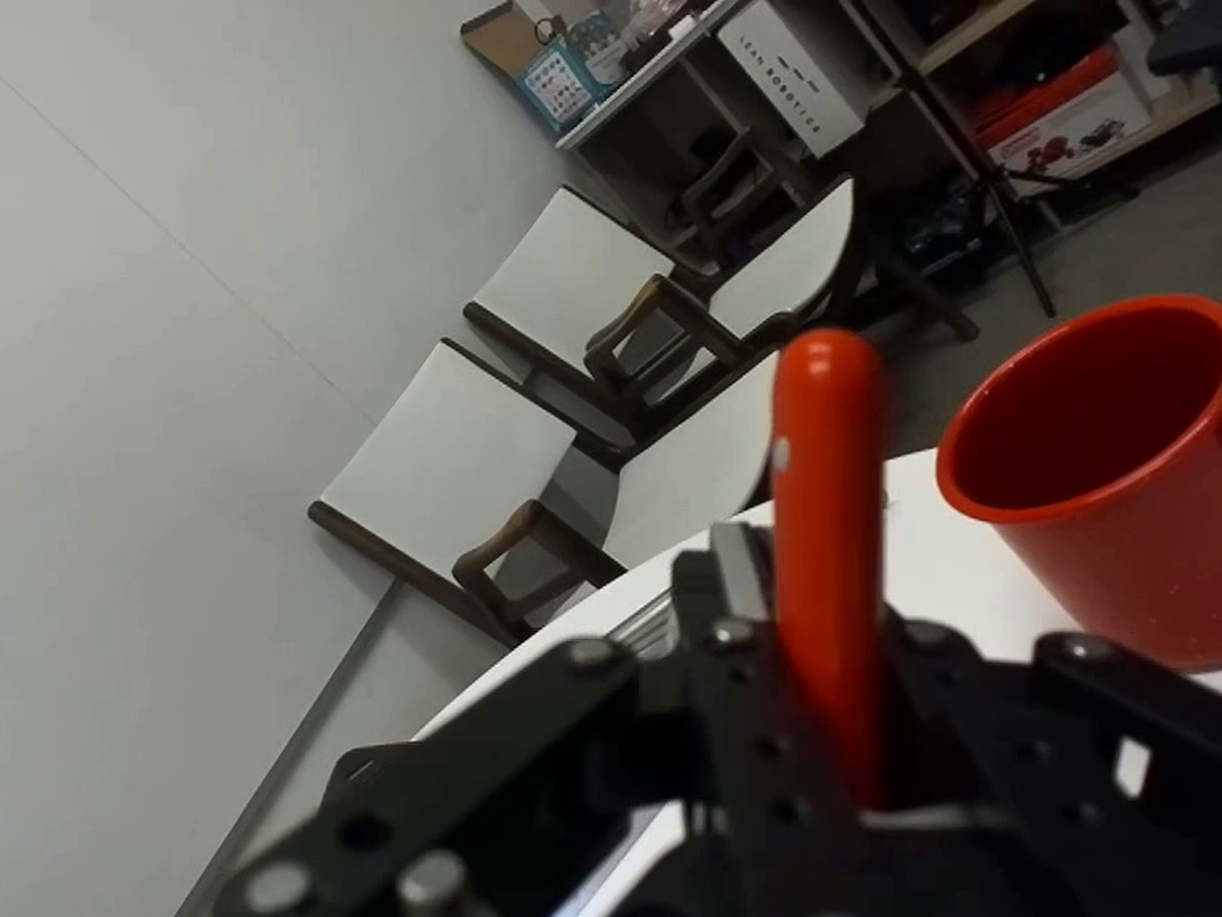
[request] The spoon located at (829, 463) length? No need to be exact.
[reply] about 5 centimetres
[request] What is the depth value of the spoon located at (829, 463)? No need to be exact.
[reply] about 12 centimetres
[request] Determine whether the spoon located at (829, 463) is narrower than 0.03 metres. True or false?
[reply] true
